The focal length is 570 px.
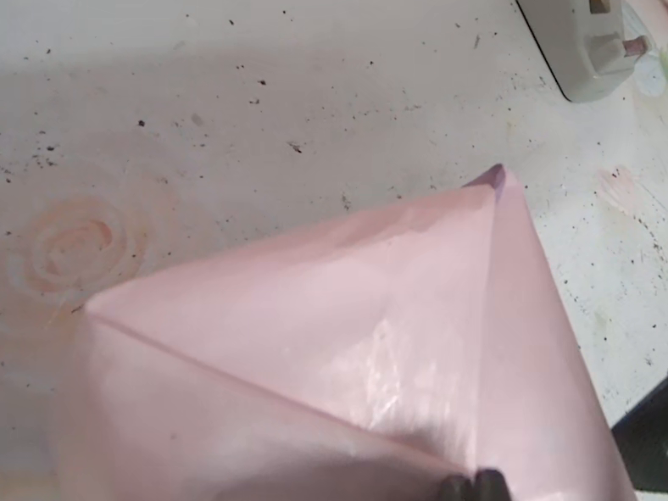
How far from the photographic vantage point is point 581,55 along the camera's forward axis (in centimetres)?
31.4

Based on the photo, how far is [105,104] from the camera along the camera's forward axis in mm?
237

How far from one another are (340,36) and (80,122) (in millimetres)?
119

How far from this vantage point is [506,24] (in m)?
0.33

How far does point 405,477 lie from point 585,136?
0.29 m

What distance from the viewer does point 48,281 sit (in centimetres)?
21.6

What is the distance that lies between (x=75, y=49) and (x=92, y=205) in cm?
5.8

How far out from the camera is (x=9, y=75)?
229 millimetres

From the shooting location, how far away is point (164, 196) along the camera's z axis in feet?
0.77

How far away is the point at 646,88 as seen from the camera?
0.37 meters

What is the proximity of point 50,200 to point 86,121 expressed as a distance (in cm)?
3.0

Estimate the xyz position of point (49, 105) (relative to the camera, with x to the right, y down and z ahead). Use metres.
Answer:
(-0.096, -0.050, 0.230)

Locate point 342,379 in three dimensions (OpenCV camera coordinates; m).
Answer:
(0.003, 0.020, 0.104)

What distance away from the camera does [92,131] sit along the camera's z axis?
0.764 feet

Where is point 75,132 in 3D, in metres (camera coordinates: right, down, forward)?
(-0.088, -0.041, 0.231)

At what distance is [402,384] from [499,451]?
0.02 meters

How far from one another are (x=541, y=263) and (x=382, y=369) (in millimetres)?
41

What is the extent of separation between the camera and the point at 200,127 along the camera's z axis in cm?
24.7
